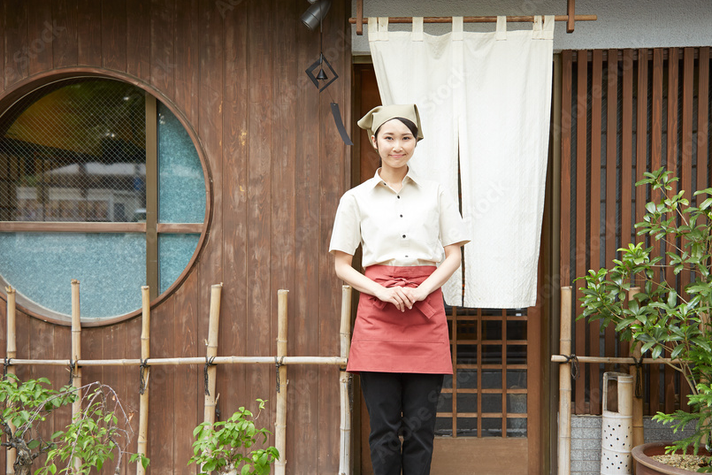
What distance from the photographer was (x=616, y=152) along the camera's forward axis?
3.84m

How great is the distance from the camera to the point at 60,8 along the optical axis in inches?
151

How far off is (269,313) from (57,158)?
171cm

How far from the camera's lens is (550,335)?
3.79m

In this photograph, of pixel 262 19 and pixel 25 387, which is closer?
pixel 25 387

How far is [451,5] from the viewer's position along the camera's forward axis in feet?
12.6

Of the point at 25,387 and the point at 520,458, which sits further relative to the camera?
the point at 520,458

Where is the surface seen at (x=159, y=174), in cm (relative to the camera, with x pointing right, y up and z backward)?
(-125, 40, -390)

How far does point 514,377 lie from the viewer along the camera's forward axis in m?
3.96

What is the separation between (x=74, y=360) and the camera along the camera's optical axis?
12.0 ft

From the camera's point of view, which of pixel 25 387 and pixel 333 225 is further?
pixel 333 225

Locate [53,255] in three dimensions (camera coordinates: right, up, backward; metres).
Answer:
(-1.95, -0.12, -3.93)

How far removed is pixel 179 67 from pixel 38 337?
1906mm

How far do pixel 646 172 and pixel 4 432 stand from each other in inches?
156

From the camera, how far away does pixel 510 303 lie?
3.54 meters

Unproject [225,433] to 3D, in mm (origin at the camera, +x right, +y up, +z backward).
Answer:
(-681, -1022, -3139)

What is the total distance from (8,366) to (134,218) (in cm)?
117

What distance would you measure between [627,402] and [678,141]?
165cm

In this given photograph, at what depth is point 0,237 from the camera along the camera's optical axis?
3943 millimetres

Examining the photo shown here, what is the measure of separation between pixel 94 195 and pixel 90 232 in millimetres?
235

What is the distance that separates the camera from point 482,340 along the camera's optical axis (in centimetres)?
397
